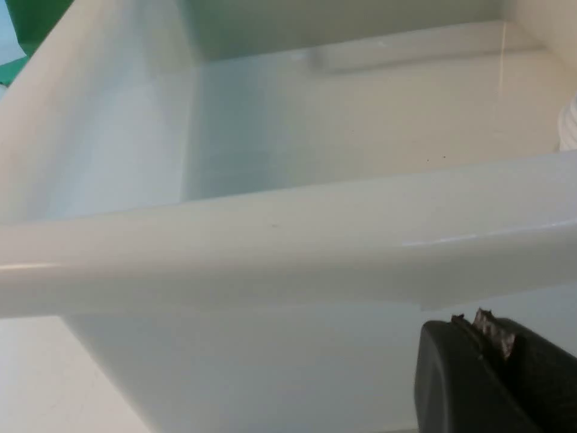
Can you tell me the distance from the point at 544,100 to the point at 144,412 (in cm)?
39.8

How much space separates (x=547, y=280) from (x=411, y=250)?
0.03 metres

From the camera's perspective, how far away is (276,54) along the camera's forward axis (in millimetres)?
591

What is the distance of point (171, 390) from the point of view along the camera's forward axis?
201 mm

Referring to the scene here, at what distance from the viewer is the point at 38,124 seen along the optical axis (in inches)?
7.48

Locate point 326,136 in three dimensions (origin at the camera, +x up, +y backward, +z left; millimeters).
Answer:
(65, -444, -30)

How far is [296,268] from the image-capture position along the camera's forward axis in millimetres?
123

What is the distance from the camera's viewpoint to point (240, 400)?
206mm

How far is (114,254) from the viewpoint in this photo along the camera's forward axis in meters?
0.13

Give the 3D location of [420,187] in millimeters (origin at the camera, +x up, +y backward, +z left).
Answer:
(7, -136, -32)

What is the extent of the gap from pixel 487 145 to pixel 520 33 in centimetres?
22.5

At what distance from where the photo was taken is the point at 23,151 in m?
0.18

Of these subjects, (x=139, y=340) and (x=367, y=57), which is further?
(x=367, y=57)

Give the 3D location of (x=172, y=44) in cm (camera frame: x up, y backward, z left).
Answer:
(15.4, -48.6, 10.4)

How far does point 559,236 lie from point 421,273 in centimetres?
3.1

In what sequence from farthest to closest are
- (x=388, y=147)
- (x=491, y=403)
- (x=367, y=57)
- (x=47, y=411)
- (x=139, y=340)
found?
(x=367, y=57), (x=388, y=147), (x=47, y=411), (x=139, y=340), (x=491, y=403)

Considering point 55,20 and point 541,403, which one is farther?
point 55,20

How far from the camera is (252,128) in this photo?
0.47 m

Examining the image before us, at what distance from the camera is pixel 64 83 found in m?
0.22

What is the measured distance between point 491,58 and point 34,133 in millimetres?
456

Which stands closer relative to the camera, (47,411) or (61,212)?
(61,212)

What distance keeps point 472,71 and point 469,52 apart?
4.5 centimetres

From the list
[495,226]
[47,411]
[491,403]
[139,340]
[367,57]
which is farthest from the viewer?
[367,57]
